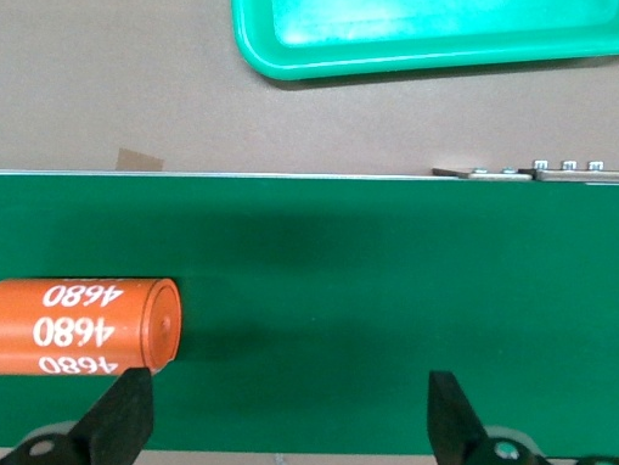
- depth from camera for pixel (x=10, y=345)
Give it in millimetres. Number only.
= 207
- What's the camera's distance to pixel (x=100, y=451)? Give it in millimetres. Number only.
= 120
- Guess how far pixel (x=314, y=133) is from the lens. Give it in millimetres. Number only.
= 296
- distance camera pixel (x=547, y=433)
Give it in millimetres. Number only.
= 253
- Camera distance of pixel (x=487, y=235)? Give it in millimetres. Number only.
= 234
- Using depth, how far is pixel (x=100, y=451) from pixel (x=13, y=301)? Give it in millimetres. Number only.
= 124
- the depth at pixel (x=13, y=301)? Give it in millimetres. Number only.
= 213
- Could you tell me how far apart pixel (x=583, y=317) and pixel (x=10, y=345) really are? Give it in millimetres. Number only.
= 273
